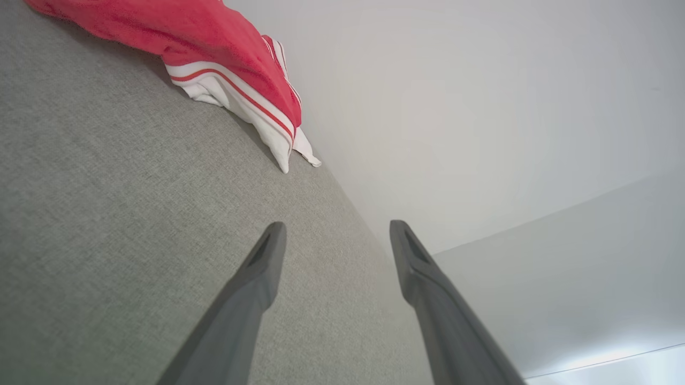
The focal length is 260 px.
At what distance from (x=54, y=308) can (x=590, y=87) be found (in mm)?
836

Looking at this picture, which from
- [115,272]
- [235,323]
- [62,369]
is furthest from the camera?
[115,272]

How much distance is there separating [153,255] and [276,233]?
0.329 ft

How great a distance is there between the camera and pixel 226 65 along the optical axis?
209 mm

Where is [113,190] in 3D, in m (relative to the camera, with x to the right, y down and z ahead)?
(-0.127, 0.003, 0.143)

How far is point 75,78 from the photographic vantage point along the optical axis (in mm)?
149

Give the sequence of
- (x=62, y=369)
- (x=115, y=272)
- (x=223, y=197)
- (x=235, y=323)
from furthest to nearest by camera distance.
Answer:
(x=223, y=197)
(x=115, y=272)
(x=62, y=369)
(x=235, y=323)

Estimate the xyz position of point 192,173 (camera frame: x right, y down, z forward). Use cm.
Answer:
(-10.7, -0.8, 19.0)

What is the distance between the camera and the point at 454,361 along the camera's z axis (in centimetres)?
5.6

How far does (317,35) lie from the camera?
0.556m

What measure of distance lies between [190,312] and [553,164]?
812 millimetres

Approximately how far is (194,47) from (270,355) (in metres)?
0.225

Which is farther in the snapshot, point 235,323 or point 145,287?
point 145,287

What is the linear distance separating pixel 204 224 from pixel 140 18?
0.439ft

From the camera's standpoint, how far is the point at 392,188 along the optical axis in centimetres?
74.2

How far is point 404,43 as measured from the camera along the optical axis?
549mm

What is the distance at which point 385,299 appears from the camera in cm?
35.5

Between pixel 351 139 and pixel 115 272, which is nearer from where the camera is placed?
pixel 115 272

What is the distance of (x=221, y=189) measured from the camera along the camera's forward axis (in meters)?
0.205

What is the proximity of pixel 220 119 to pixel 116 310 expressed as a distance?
0.169 m

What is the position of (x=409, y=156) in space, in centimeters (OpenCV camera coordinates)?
(17.7, -7.3, 68.6)

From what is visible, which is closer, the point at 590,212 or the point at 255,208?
the point at 255,208

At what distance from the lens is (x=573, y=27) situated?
0.484m
